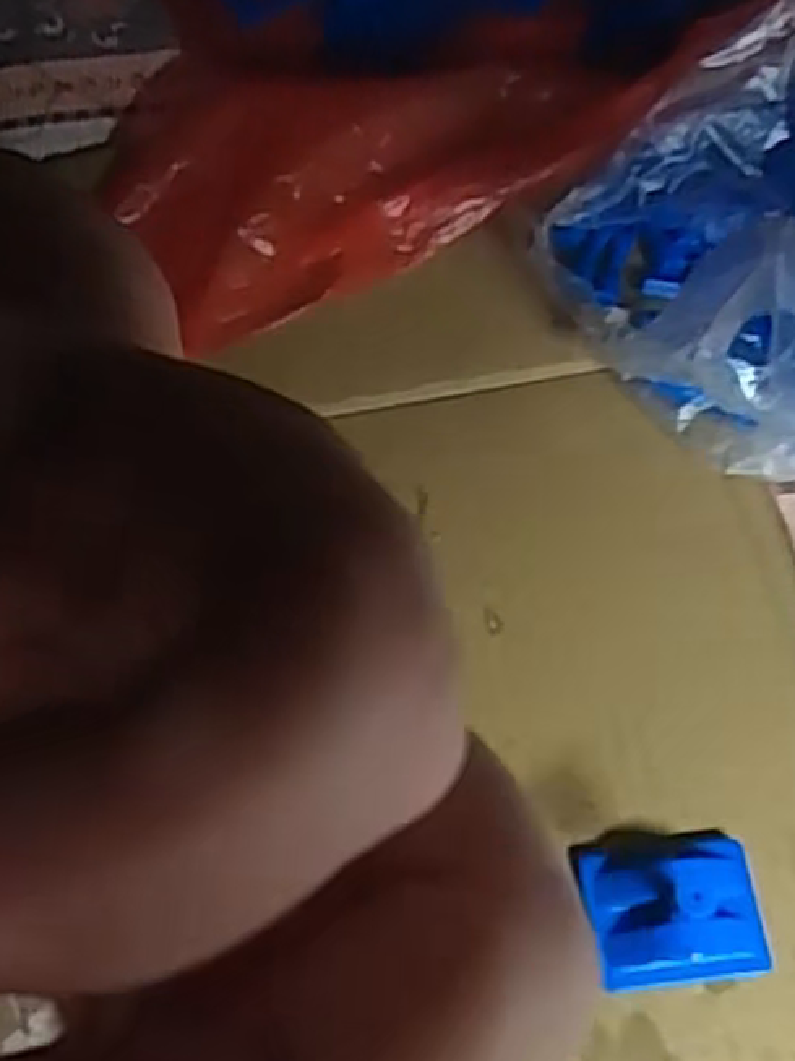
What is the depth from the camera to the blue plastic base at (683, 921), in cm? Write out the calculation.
Edges: (585, 912), (762, 914)
Physical size across the line of sight ≈ 4.6 cm
Size in pixels = sqrt((762 - 585)^2 + (914 - 912)^2) = 177 px
Focal length ≈ 1150 px
Distance from the camera = focal length * physical size / size in pixels = 1150 * 4.6 / 177 = 29.9 cm
